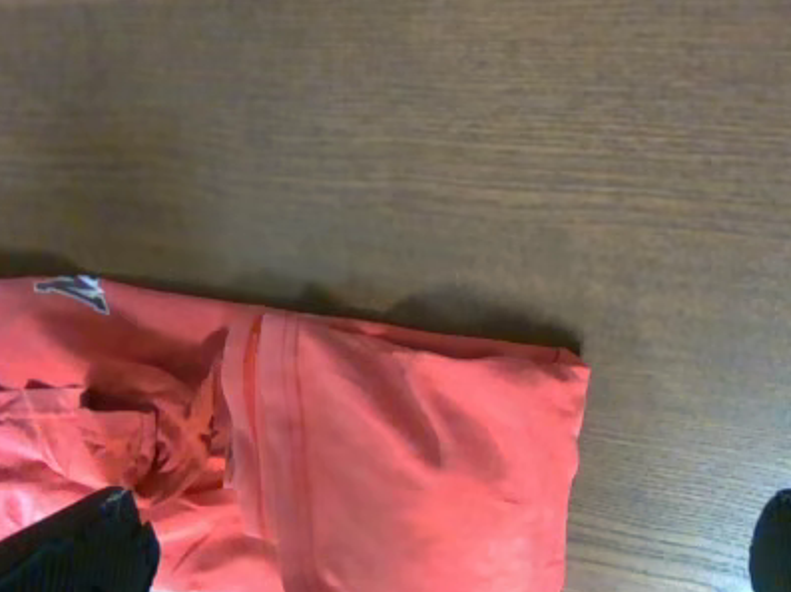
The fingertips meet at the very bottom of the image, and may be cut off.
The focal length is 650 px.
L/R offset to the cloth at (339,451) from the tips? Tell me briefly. About 5.5 cm to the left.
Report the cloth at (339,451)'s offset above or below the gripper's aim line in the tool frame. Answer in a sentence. Move the gripper 11.1 cm down.
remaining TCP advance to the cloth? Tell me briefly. 19.1 cm from the fingertips.
